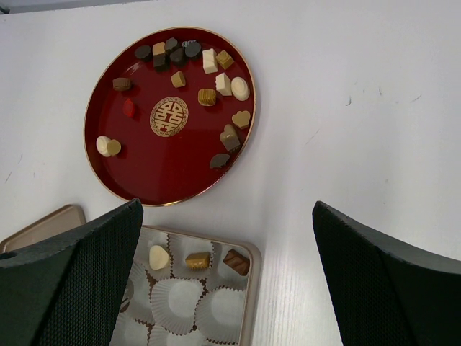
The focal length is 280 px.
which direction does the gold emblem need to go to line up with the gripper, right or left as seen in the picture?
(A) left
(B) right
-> (B) right
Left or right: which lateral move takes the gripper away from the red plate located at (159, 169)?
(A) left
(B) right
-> (B) right
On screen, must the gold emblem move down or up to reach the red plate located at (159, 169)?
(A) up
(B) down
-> (B) down
